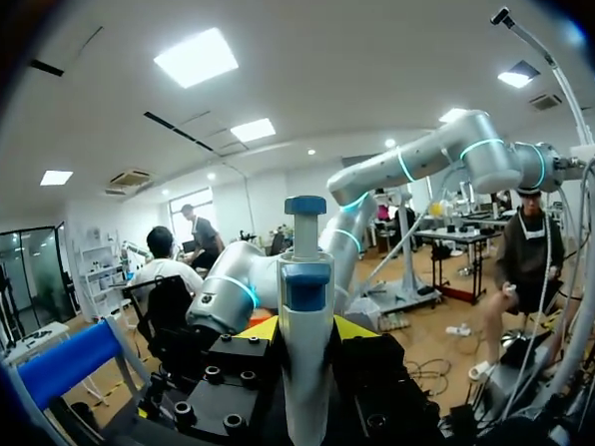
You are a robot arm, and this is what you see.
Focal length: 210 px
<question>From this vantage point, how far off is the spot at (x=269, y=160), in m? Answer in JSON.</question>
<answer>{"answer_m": 4.50}</answer>
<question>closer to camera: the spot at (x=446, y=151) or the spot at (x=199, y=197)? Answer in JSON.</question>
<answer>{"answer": "spot at (x=446, y=151)"}</answer>
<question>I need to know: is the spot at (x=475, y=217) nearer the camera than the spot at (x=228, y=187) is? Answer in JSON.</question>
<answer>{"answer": true}</answer>
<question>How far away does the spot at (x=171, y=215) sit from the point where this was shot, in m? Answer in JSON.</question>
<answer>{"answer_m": 5.65}</answer>
